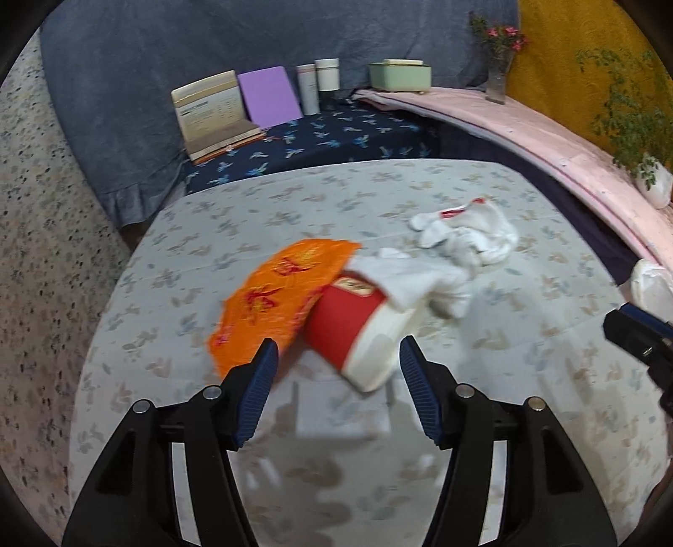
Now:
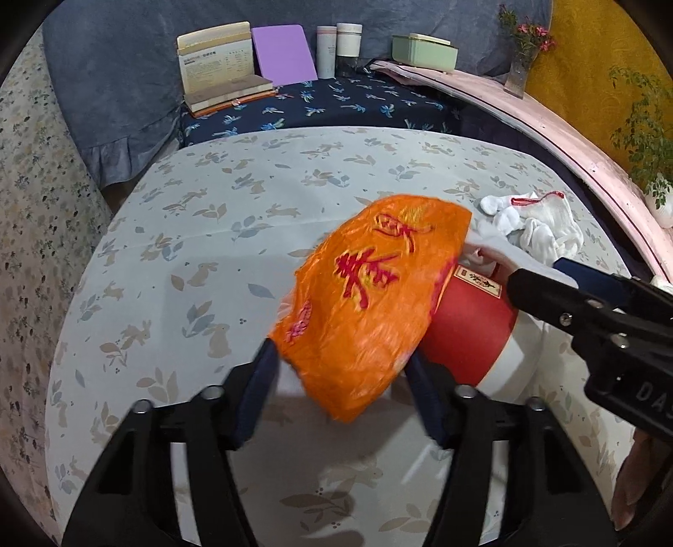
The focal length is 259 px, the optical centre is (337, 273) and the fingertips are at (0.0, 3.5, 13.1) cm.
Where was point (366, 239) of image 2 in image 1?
[267, 277]
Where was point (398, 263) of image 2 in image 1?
[280, 293]
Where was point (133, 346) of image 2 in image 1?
[145, 344]
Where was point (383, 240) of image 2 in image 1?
[277, 277]
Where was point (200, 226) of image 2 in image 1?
[192, 262]
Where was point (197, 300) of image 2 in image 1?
[187, 312]
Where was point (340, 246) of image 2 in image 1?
[251, 283]
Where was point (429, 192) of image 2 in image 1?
[364, 219]
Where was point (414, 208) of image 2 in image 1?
[307, 251]
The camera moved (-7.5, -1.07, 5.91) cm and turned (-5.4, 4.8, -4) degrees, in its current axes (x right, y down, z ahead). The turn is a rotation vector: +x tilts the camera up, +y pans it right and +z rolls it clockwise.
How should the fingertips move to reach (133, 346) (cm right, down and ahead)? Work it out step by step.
Same point in image 1: (145, 344)
Lens distortion: large, but it mostly cancels out here
With the camera's turn undone = (145, 344) rotated by (5.4, -4.8, 4) degrees = (109, 307)
Disparity in y = 307 - 346 = -39 px
Pixels from centre = 307 - 273 = 34 px
Depth = (focal length * move down - pixels from centre * move ahead) / disparity = (259 * (-1.07) - 34 * 5.91) / (-39) = (-277.13 - 200.94) / (-39) = -478.07 / (-39) = 12.3 cm
Right of the camera: about -13.1 cm
Down from the camera: about 4.7 cm
Offset = (right, down, depth) - fingertips = (-13.1, 4.7, 12.3) - (0.0, 3.5, 13.1) = (-13.1, 1.2, -0.8) cm
Would closing now pinch that exact spot? no
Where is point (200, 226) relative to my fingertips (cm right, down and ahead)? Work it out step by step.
Same point in image 1: (192, 262)
Lens distortion: too large to triangulate
Depth by eye: about 19.8 cm
Right of the camera: about -11.8 cm
Down from the camera: about -4.0 cm
Offset = (right, down, depth) - fingertips = (-11.8, -4.0, 19.8) - (0.0, 3.5, 13.1) = (-11.8, -7.5, 6.7) cm
Would closing now pinch that exact spot? no
